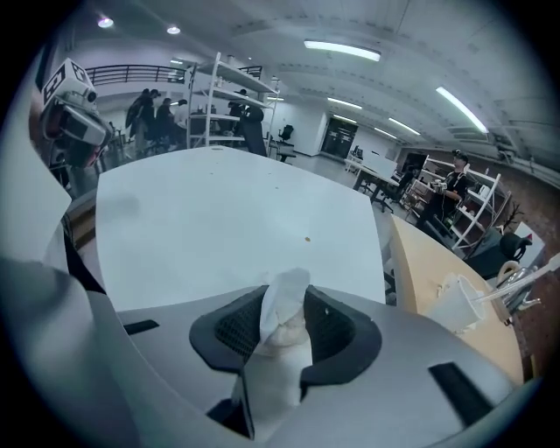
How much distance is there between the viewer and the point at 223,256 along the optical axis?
0.14 m

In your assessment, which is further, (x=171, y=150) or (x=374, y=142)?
(x=374, y=142)

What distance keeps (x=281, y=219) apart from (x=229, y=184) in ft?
0.52

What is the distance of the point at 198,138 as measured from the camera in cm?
188.1

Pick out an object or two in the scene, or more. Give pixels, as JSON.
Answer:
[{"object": "crumpled white tissue", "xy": [284, 305]}]

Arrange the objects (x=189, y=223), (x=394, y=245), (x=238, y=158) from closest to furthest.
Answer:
(x=189, y=223) → (x=394, y=245) → (x=238, y=158)

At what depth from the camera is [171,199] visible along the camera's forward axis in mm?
192

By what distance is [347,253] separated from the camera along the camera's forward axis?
7.26 inches

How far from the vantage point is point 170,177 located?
257mm

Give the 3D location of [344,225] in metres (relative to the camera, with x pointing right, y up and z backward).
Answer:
(0.113, -0.004, -0.244)

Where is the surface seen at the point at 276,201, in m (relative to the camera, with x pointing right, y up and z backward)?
(-0.019, 0.042, -0.258)

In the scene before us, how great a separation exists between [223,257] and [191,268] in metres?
0.04

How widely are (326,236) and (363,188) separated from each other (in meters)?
4.25

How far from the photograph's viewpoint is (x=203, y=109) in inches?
60.95

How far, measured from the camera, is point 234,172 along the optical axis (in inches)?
13.38

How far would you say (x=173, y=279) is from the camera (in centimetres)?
10.1

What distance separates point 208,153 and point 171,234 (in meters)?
0.49

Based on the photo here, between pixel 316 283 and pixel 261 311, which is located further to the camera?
pixel 316 283
